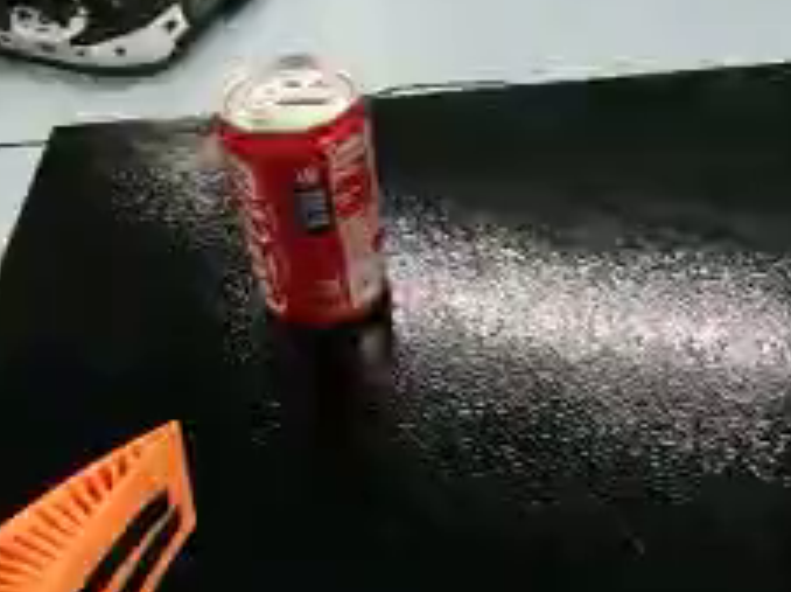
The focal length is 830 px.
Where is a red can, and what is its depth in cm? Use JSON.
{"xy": [292, 120], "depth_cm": 30.1}
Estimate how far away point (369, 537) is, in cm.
29.0
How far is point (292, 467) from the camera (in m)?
0.310
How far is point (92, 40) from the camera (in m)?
1.892
